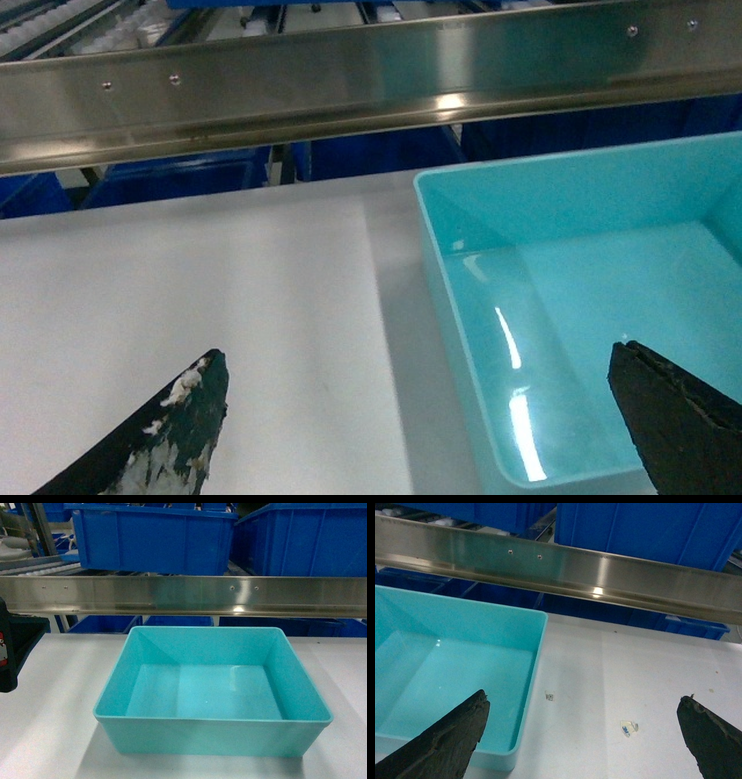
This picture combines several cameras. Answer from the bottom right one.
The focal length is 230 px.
* **the small sticker at (550, 697) distance from the surface at (464, 758) (cm):** 32.1
* **the small sticker at (550, 697) range from camera (cm):** 40.0
* **the surface at (661, 546) depth (from camera) (cm):** 42.2
* **the surface at (677, 598) depth (cm):** 46.8
